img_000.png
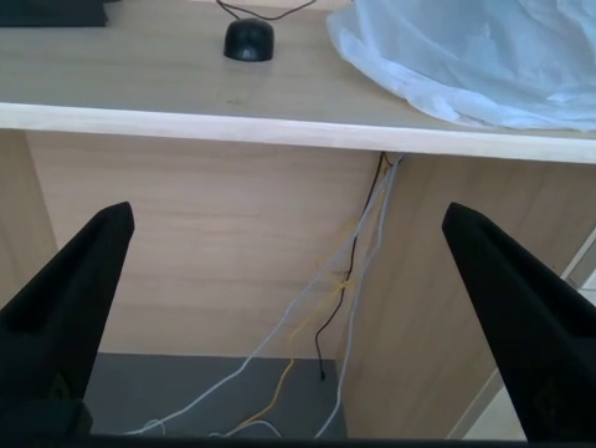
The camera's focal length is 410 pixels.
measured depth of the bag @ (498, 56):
30 cm.
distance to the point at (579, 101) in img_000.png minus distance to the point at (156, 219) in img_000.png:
-60 cm.
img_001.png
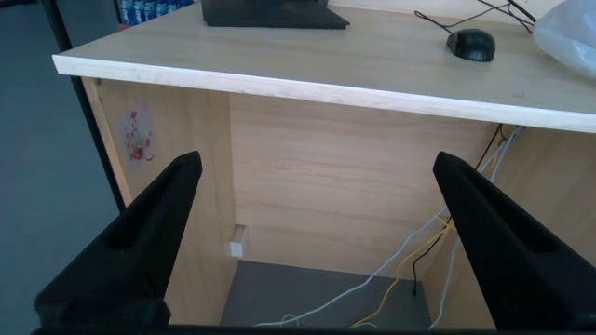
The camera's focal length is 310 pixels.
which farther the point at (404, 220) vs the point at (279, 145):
The point at (404, 220).
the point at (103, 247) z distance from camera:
8 cm.
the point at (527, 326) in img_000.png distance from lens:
9 cm.
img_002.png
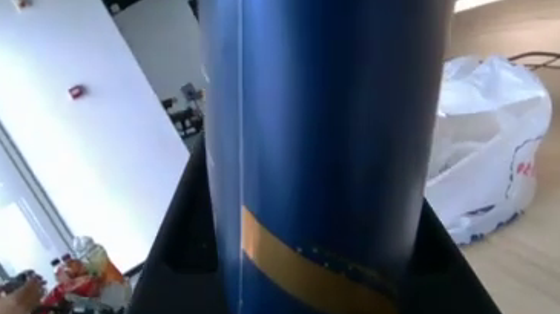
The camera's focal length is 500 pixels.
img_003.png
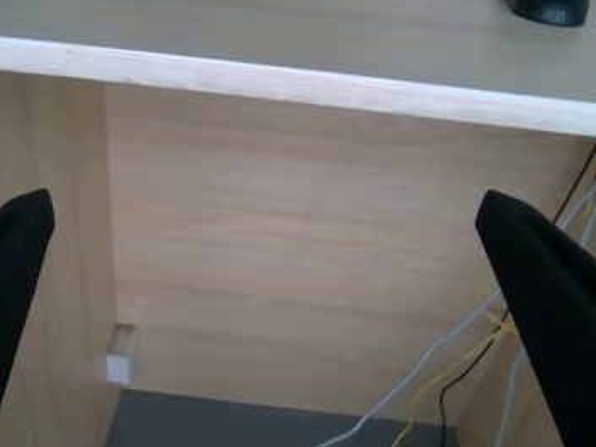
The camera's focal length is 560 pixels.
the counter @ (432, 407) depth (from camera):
122 cm.
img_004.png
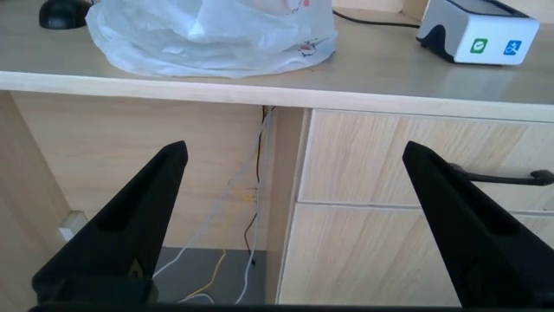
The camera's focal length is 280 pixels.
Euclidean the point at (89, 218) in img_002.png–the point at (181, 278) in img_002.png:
397 cm.
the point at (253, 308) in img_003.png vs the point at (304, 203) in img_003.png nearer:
The point at (304, 203) in img_003.png.
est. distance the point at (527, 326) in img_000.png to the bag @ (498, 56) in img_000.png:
26 cm.
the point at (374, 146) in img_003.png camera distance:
86 cm.
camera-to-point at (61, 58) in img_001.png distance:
24 cm.
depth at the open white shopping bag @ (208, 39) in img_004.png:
24 cm.
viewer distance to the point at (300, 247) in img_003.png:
96 cm.
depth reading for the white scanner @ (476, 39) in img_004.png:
33 cm.
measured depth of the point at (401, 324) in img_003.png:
108 cm.
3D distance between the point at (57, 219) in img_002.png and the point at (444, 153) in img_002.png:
363 cm.
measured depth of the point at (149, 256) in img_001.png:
8 cm.
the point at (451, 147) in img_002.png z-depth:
59 cm.
